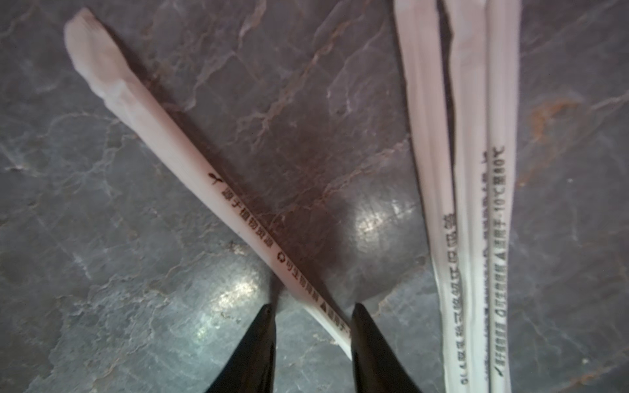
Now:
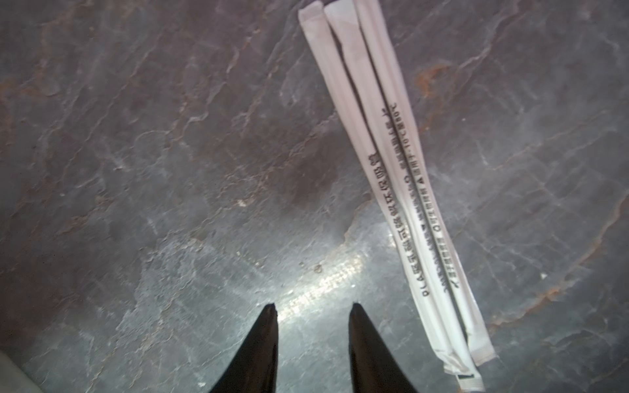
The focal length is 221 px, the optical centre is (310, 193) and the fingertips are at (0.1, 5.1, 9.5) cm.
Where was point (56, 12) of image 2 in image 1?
out of view
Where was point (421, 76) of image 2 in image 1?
[538, 111]
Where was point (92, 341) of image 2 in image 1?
out of view
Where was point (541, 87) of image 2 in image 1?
out of view
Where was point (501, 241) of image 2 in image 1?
[557, 325]
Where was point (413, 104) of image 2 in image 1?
[518, 149]
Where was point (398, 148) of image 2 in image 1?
[487, 210]
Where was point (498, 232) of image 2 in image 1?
[558, 315]
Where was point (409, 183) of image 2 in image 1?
[487, 258]
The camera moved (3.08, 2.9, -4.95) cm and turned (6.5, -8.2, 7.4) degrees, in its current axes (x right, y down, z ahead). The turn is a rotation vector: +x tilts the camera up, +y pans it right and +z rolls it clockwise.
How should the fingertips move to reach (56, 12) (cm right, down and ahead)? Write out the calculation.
Same point in image 1: out of view, so can't triangulate
Depth ≈ 12.7 cm
Right of the camera ≈ -14.7 cm
Down from the camera ≈ -9.7 cm
From the fingertips = (right, down, depth) - fingertips = (-14.7, -9.7, 12.7) - (0.1, 5.1, 9.5) = (-14.8, -14.8, 3.2) cm
Between the fingers? no
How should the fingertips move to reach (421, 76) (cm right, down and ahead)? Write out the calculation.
Same point in image 1: (538, 111)
Lens distortion: small
Without the rotation = (538, 111) rotated by (-6.5, 8.2, -7.4) degrees = (588, 93)
Disparity in x = 588 - 421 = 167 px
Pixels from centre = 588 - 310 = 278 px
Depth = (focal length · move right - pixels from centre · move ahead) / disparity = (221 · 3.08 - 278 · (-4.95)) / 167 = (680.68 - (-1376.1)) / 167 = 2056.78 / 167 = 12.3 cm
Right of the camera ≈ 6.2 cm
Down from the camera ≈ -6.1 cm
From the fingertips = (right, down, depth) - fingertips = (6.2, -6.1, 12.3) - (0.1, 5.1, 9.5) = (6.1, -11.2, 2.8) cm
Between the fingers? no
